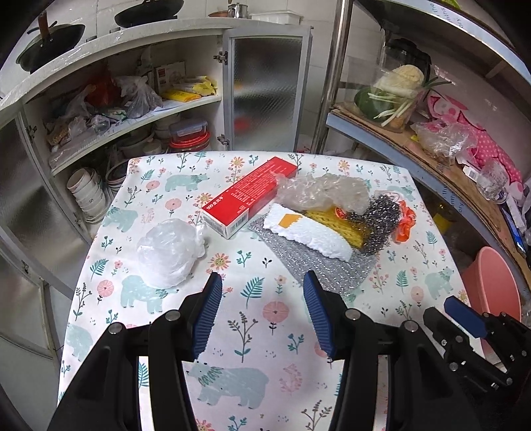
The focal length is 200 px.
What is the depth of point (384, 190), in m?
0.294
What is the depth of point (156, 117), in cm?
62.2
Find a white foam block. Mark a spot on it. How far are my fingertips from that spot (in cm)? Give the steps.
Where the fingertips would meet: at (264, 278), depth ≈ 13.1 cm
White foam block: at (308, 232), depth ≈ 19.8 cm
Ahead = object depth - fingertip depth = 19.8 - 13.1 = 6.7 cm
Right of the fingertips ≈ 4.3 cm
Down from the fingertips ≈ -2.8 cm
Total distance = √(ahead² + right² + down²) = √(6.7² + 4.3² + (-2.8)²) = 8.4 cm
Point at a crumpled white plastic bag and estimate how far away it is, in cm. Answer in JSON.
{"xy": [169, 251], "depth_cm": 14.9}
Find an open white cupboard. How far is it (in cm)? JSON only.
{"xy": [132, 109], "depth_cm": 59.1}
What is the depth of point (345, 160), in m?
0.314
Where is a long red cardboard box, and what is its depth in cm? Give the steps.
Position in the image: (249, 196)
Edges: (238, 180), (262, 207)
Span in the image = √((262 - 238)² + (207 - 180)²) = 36 px
Real span ≈ 4.4 cm
Depth = focal length · real span / span in the image = 200 · 4.4 / 36 = 24.4 cm
